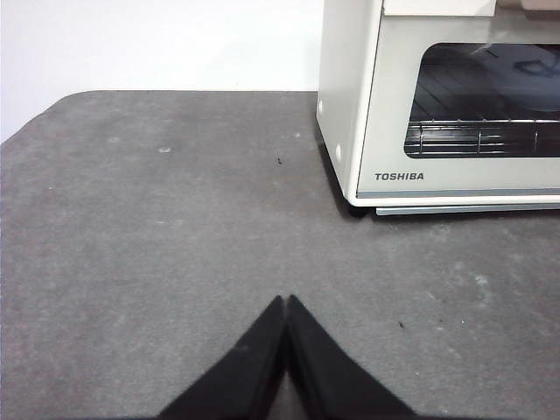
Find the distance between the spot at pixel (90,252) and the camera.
33.3 cm.
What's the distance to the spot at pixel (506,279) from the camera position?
31.2 cm.
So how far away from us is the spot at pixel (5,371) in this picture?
23.9 cm.
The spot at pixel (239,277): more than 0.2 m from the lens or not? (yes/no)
Yes.
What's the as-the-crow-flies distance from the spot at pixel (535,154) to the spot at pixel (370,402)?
33.5 cm.
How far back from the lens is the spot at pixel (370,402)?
7.7 cm.
